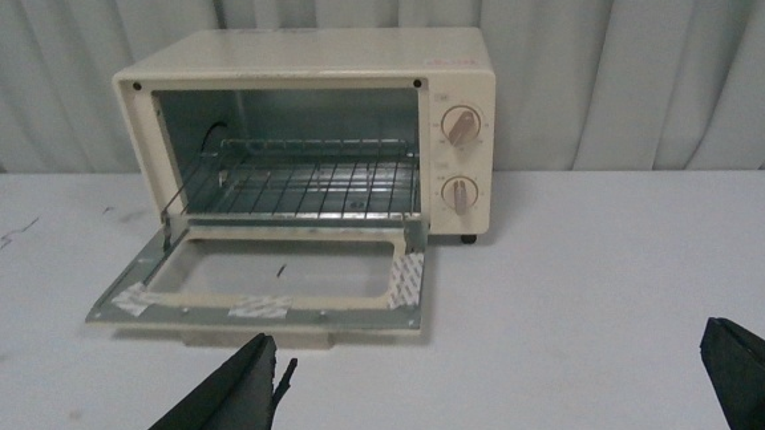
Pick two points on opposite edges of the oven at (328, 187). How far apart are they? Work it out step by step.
Physical size ≈ 34.4 cm
Endpoints: (148, 187), (490, 187)
Size in the image = 490 − 148 = 342 px
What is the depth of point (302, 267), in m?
0.542
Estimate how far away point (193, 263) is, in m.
0.541
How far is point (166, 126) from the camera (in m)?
0.524
